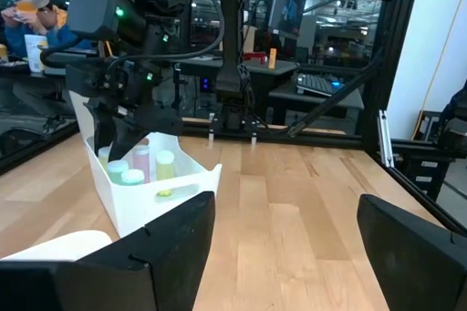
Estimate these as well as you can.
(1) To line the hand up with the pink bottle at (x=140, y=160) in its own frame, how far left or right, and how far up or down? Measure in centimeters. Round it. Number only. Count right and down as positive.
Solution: -20, 11
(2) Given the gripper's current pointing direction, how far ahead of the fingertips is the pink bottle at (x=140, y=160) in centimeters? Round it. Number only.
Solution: 33
